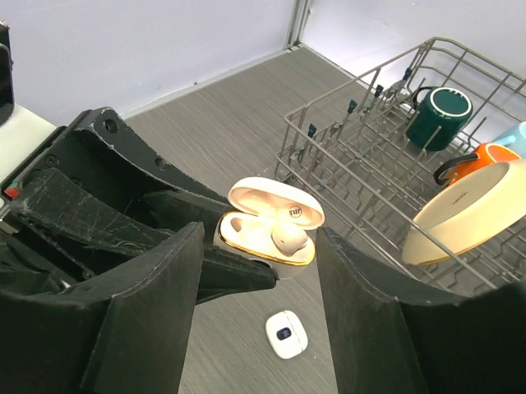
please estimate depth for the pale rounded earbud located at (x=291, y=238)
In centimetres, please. Estimated at 16.2 centimetres.
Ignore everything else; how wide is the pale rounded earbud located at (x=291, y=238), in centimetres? Around 1.9 centimetres, I'd say.
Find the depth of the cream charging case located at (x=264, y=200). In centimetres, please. The cream charging case located at (x=264, y=200) sits about 17.0 centimetres away.
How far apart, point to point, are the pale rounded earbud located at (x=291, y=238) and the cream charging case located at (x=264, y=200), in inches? Close to 1.0 inches.
